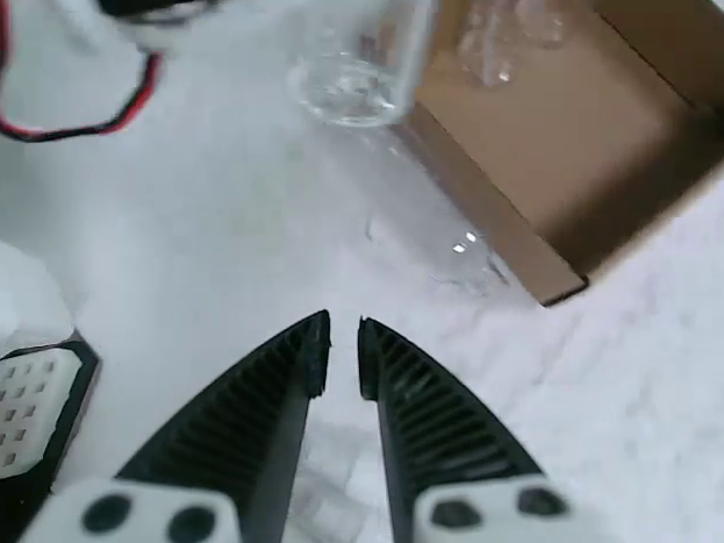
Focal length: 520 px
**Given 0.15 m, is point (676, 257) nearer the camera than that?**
no

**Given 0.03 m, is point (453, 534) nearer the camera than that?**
no

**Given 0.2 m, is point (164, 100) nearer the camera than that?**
no

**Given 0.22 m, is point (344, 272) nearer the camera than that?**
no

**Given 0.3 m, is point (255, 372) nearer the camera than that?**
yes

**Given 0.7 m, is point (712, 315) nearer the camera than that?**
yes

